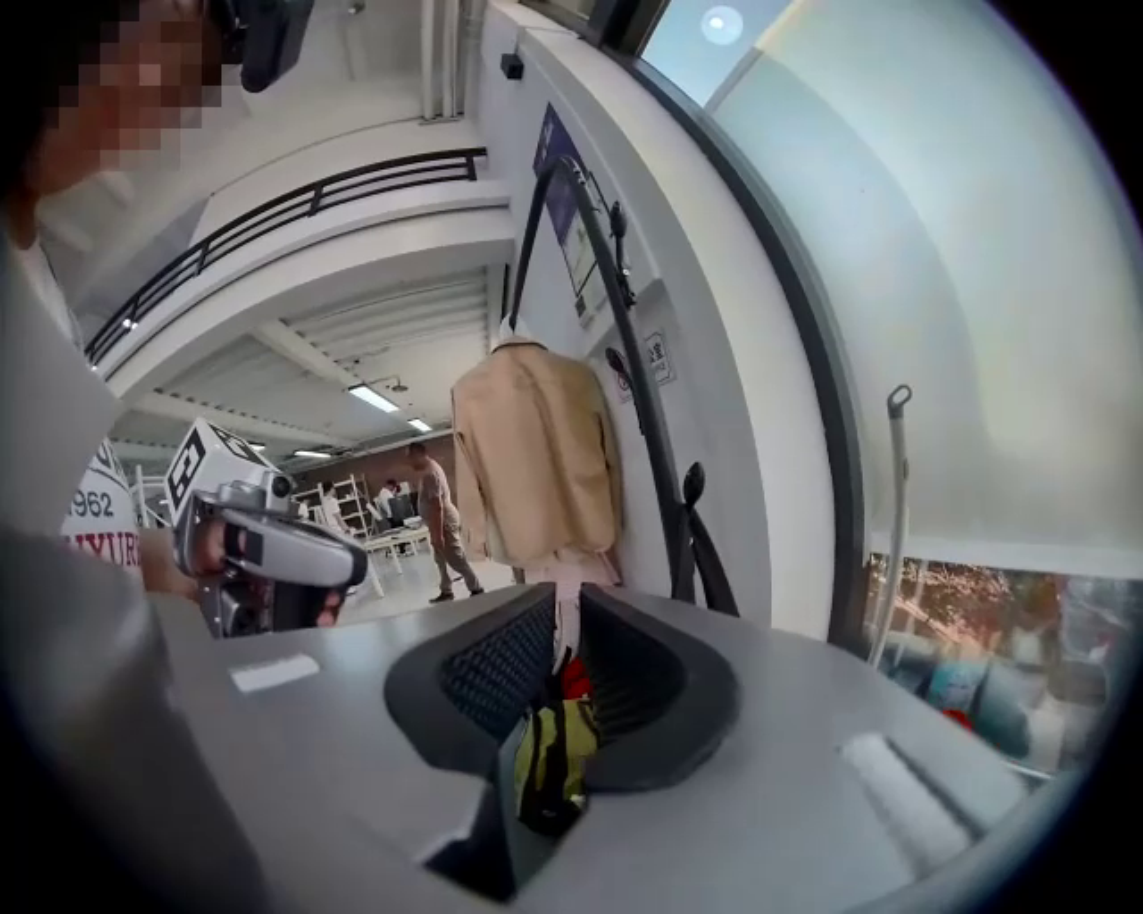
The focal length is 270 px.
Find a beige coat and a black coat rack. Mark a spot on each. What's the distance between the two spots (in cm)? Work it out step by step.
Beige coat: at (538, 457), depth ≈ 87.9 cm
Black coat rack: at (692, 550), depth ≈ 25.2 cm
Gap across the image ≈ 23.8 cm
Depth gap = 87.9 - 25.2 = 62.7 cm
Total distance = sqrt(gap across the image^2 + depth gap^2) = sqrt(23.8^2 + 62.7^2) = 67.1 cm
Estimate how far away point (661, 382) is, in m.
0.605
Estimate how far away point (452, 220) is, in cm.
131.4
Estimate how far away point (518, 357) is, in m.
0.889
